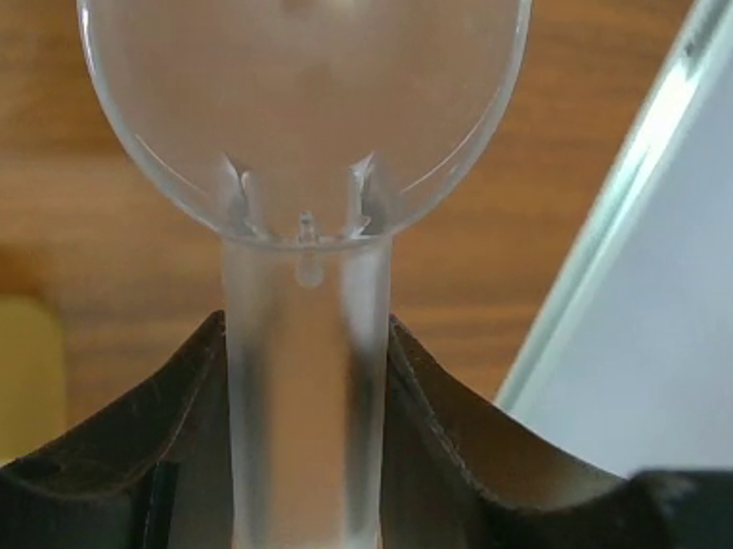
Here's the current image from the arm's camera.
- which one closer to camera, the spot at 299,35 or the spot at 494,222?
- the spot at 299,35
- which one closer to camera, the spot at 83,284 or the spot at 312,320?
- the spot at 312,320
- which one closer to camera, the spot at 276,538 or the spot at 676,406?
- the spot at 276,538
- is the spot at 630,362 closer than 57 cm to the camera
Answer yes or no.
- yes
